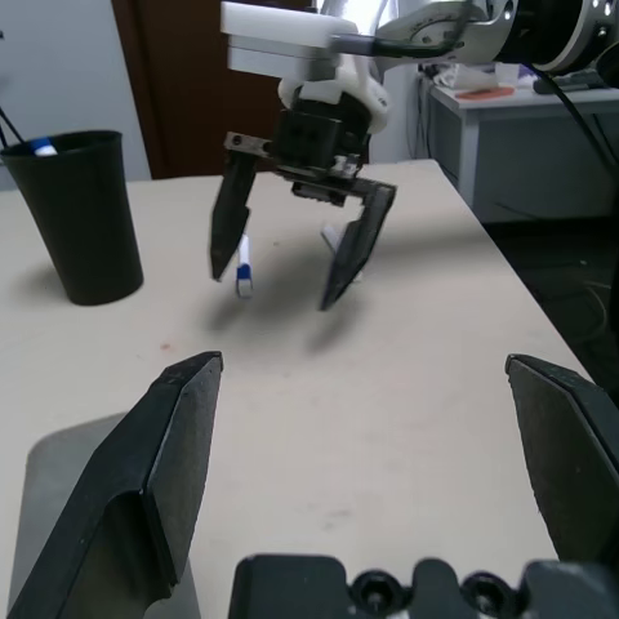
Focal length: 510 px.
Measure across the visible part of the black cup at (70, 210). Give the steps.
True size ≈ 13.2 cm
Edges: (59, 136), (86, 304)
Size in the image = √((86 − 59)² + (304 − 136)²) = 170 px
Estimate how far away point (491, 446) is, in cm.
23.4
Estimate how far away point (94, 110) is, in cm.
217.6
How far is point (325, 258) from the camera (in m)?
0.43
